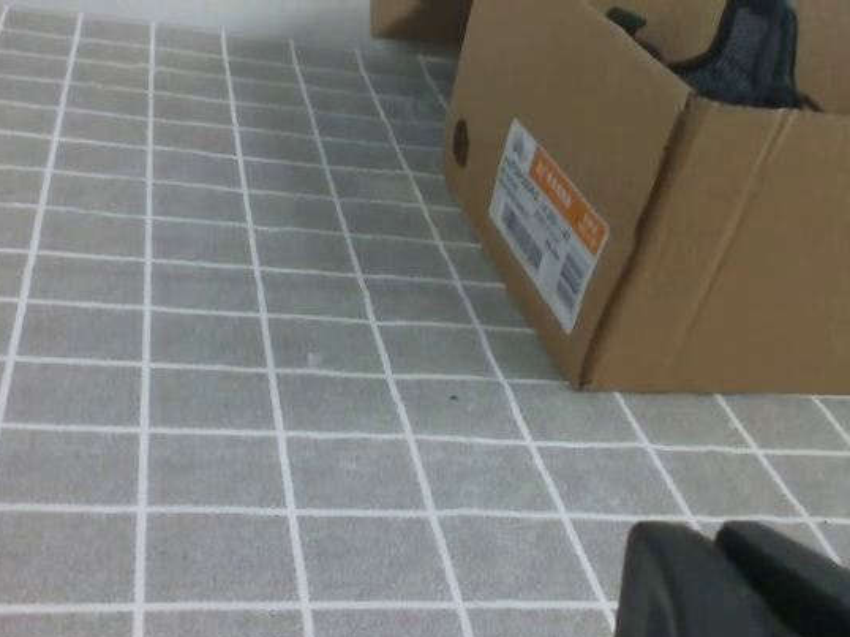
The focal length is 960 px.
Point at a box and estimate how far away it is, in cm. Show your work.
Pixel: (697, 277)
Edges: (647, 54), (647, 391)
Apparent size = 391 - 54 = 337 px
Physical size ≈ 13.4 cm
Distance from the camera = focal length × physical size / apparent size = 960 × 13.4 / 337 = 38.2 cm
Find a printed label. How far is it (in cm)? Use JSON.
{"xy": [556, 236], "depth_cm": 41.1}
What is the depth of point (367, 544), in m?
0.313
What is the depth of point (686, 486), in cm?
36.5
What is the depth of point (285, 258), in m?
0.452
